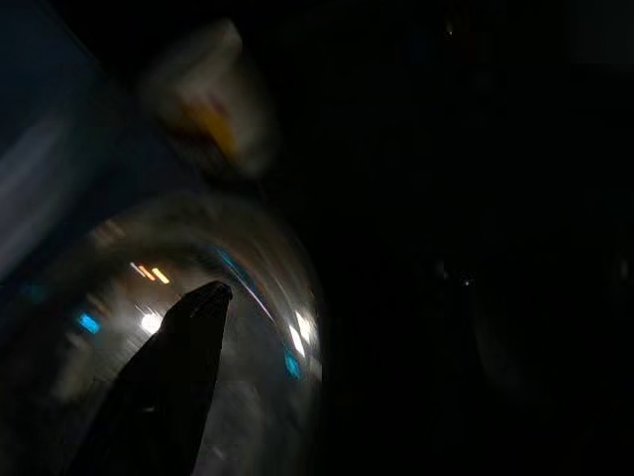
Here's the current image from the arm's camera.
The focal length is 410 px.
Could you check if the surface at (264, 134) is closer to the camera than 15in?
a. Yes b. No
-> a. Yes
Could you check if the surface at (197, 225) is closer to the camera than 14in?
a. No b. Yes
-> b. Yes
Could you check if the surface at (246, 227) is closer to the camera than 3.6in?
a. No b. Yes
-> a. No
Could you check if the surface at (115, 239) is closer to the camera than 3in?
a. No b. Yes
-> a. No
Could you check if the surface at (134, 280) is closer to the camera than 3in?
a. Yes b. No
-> b. No
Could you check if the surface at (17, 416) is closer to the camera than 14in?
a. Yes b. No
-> a. Yes
